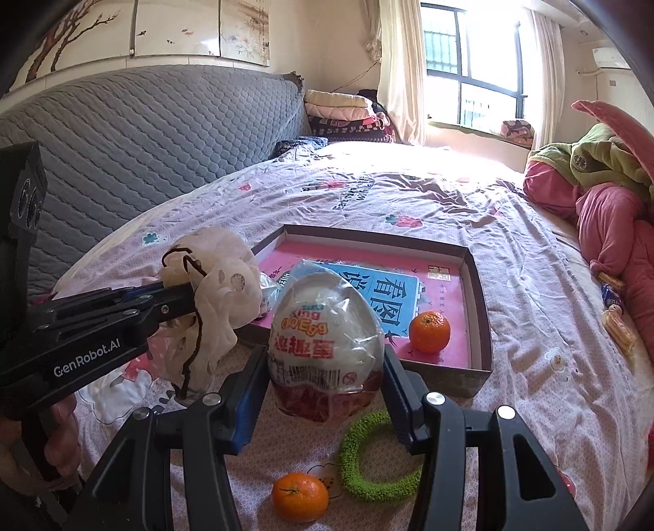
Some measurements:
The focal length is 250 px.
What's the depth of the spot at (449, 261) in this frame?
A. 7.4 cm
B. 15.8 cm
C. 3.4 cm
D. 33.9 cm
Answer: D
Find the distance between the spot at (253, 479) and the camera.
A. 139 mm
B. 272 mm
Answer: A
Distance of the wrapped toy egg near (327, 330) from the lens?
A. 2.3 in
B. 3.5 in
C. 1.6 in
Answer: B
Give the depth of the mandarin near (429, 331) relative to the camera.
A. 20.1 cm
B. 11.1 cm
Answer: A
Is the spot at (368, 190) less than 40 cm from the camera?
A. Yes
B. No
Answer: B
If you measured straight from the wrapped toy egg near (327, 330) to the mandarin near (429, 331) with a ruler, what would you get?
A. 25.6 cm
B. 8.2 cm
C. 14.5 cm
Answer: C
